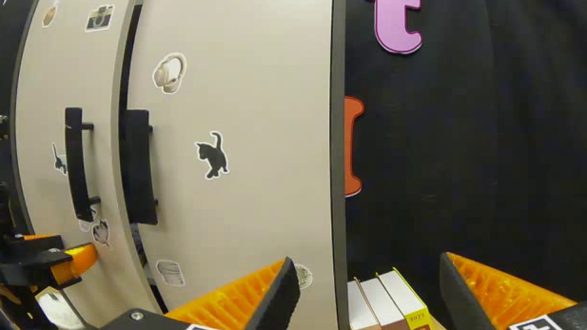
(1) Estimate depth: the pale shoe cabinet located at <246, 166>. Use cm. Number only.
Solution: 36.0
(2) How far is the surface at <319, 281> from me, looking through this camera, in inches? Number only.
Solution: 15.3
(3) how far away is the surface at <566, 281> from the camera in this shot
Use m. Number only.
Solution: 0.633
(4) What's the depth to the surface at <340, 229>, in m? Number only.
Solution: 0.381
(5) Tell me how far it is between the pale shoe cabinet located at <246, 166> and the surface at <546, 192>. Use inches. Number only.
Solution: 39.0
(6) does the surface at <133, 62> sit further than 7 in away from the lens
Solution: yep
